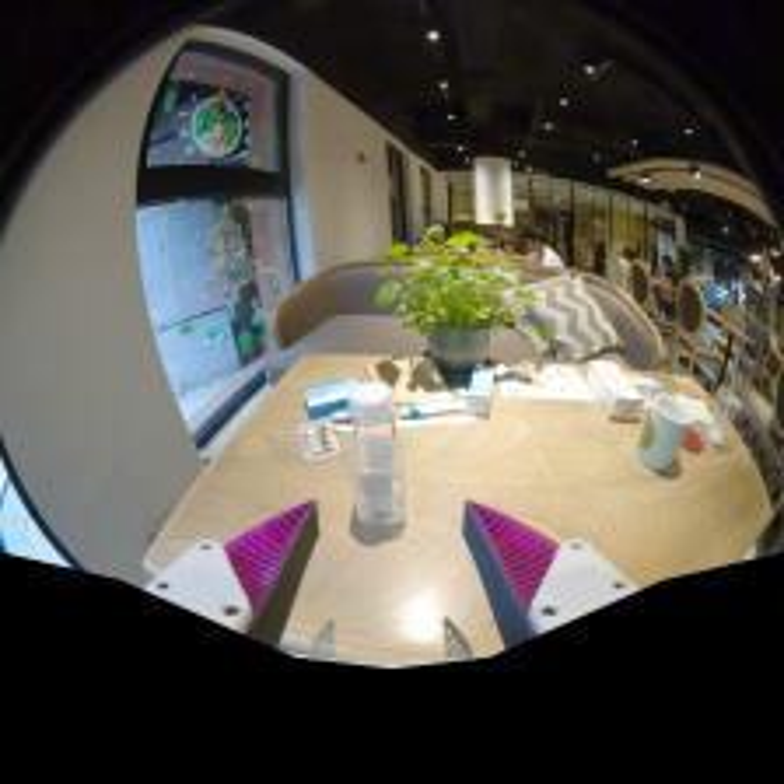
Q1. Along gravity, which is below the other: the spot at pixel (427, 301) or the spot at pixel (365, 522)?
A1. spot at pixel (365, 522)

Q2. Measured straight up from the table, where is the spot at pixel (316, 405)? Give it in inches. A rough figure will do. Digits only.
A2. 1

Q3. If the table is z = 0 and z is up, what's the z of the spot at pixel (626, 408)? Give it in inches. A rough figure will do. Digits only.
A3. 1

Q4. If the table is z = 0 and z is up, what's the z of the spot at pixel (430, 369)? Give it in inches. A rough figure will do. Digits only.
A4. 1

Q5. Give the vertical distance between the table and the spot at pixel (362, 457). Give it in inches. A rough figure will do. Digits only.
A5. 4

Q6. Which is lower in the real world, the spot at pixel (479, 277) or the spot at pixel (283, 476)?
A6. spot at pixel (283, 476)

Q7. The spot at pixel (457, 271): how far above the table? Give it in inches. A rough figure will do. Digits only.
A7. 8

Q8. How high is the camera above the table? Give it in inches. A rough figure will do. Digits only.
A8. 12

